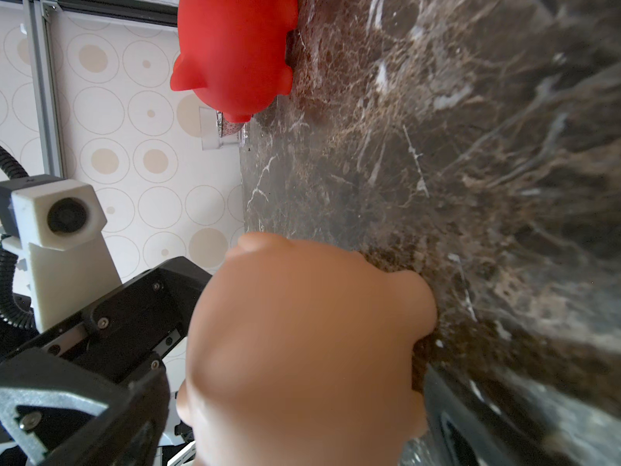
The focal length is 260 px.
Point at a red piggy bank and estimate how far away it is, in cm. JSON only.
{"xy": [235, 57], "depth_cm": 22.5}
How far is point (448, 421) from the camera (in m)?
0.082
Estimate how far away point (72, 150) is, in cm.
62.3
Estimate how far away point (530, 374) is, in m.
0.079
